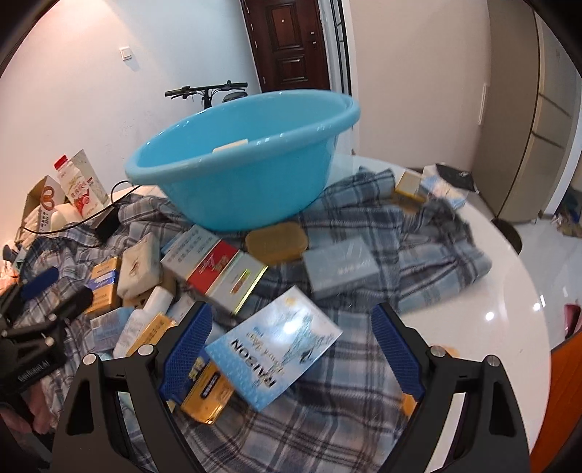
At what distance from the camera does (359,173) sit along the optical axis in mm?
285

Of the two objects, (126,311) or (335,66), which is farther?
(335,66)

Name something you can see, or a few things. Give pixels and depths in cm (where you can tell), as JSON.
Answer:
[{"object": "round white table", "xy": [509, 291]}, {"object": "blue RAISON packet", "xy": [276, 349], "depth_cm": 13.8}, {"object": "plaid cloth", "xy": [418, 233], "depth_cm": 22.3}, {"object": "light blue basin", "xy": [247, 171], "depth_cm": 17.4}, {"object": "amber soap", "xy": [276, 240], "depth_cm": 22.4}]

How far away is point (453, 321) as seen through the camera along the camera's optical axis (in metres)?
0.157

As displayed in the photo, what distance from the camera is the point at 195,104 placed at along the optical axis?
1484mm

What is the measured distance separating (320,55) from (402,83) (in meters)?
2.724

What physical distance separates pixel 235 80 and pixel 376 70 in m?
2.052

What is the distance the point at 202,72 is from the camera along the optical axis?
1.474 meters

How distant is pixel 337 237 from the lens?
0.768ft

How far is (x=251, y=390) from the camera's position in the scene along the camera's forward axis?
0.114 meters

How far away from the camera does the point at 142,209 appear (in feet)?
0.969

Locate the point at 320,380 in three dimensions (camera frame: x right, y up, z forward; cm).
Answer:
(2.4, -10.8, 15.1)

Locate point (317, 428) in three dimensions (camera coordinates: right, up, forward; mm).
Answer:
(19, -130, 117)

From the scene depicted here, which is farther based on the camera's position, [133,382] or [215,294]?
[215,294]

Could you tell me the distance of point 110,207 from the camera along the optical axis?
337mm

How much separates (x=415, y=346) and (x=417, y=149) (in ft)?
5.293

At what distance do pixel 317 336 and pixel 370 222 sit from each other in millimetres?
137

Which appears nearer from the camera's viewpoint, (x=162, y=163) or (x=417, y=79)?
(x=162, y=163)
